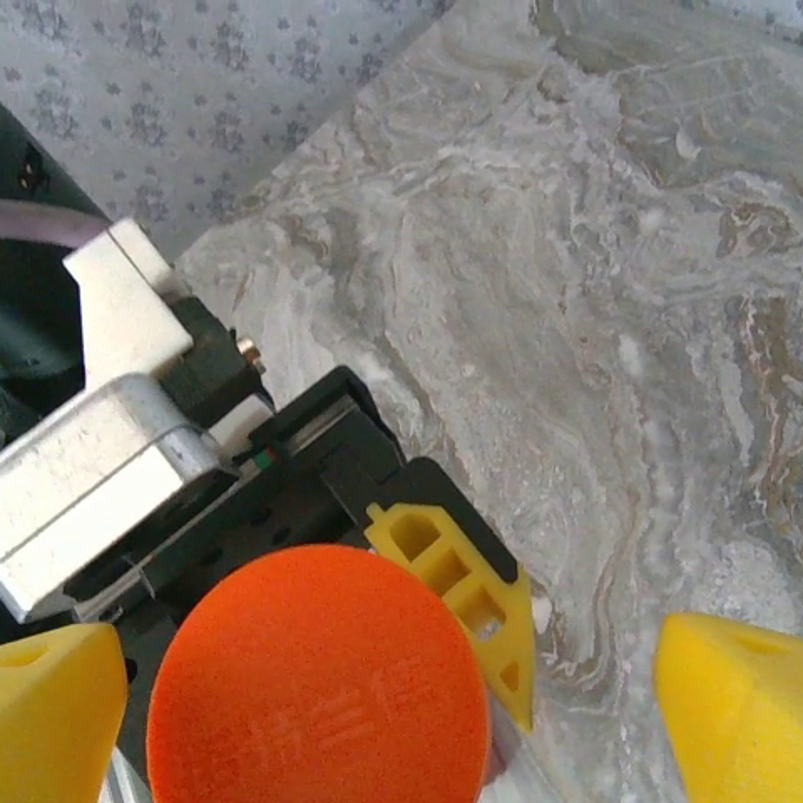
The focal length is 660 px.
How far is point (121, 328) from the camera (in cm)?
12.3
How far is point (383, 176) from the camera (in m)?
0.621
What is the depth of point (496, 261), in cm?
52.1
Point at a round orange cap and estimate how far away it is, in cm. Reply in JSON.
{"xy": [318, 678], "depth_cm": 9.1}
